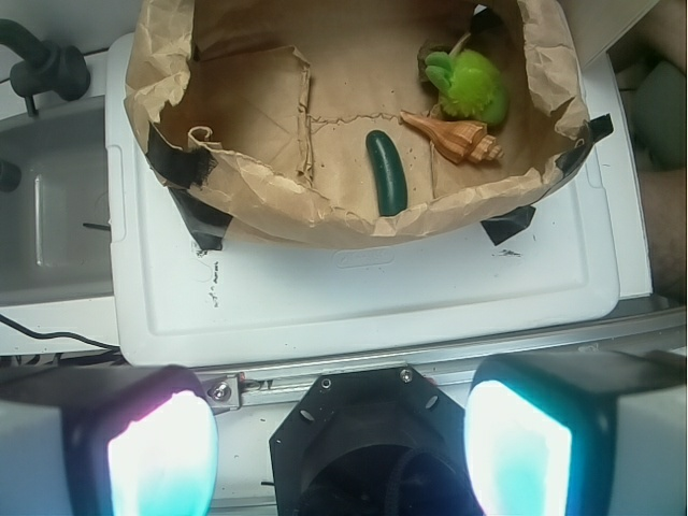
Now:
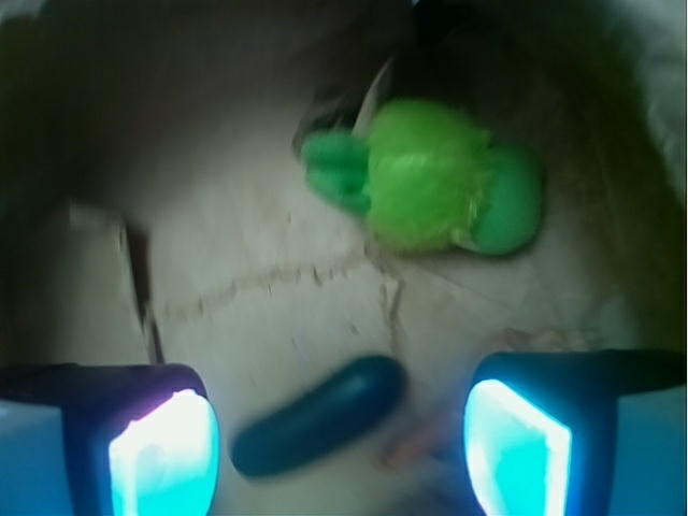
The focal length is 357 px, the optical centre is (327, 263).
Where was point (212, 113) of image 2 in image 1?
[368, 29]
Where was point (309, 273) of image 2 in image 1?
[396, 117]
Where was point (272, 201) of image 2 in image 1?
[388, 81]
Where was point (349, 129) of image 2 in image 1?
[448, 54]
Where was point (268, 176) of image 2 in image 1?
[388, 69]
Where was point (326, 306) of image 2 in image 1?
[402, 137]
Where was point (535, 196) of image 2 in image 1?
[507, 104]
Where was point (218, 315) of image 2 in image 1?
[346, 128]
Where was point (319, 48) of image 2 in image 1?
[430, 19]
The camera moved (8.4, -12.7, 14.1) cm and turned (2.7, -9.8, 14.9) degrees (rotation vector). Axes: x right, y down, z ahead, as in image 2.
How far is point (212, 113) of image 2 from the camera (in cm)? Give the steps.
Same point in image 1: (368, 29)
Lens distortion: too large to triangulate
Depth by eye ≈ 15.3 cm
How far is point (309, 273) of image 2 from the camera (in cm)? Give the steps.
Same point in image 1: (396, 117)
Lens distortion: small
Corrected for the turn = (396, 117) rotated by (-2.7, 9.8, -14.9) degrees = (420, 110)
Disparity in y = 110 − 273 = -163 px
Pixels from centre = 110 − 263 = -153 px
Depth = (focal length × move down − pixels from centre × move ahead) ÷ disparity = (357 × (-12.7) − (-153) × 14.1) ÷ (-163) = (-4533.9 − (-2157.3)) ÷ (-163) = -2376.6 ÷ (-163) = 14.6 cm
